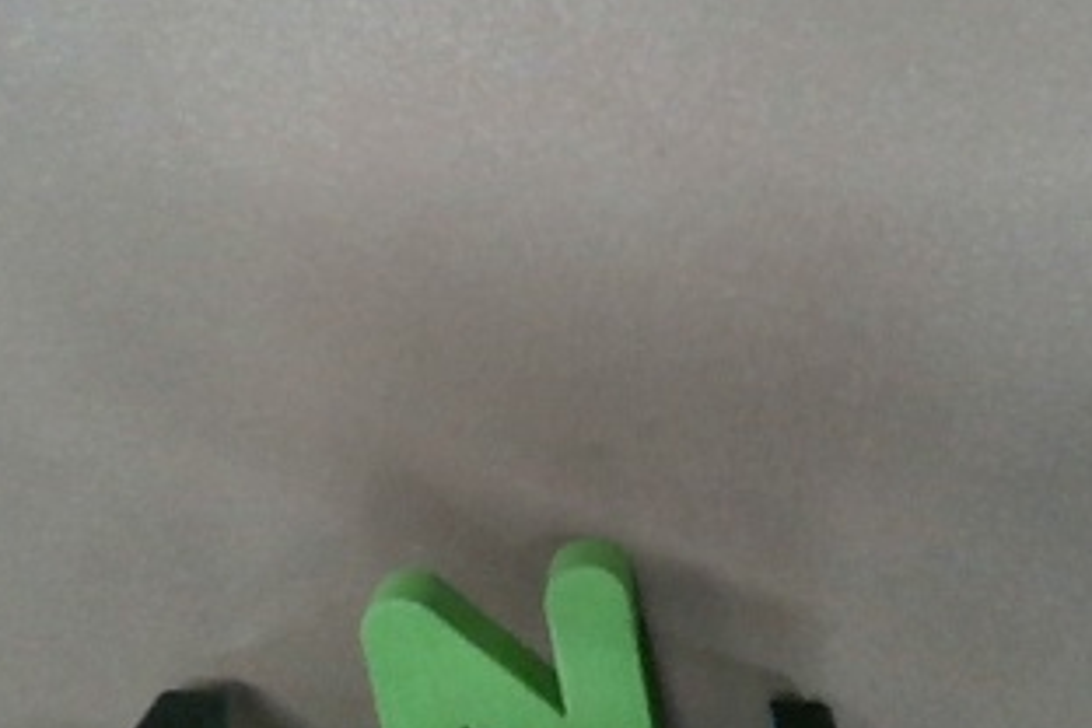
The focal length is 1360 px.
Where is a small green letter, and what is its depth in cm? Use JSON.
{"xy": [463, 698], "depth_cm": 14.9}
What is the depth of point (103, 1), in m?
0.143
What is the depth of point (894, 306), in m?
0.146
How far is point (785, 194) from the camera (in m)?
0.144
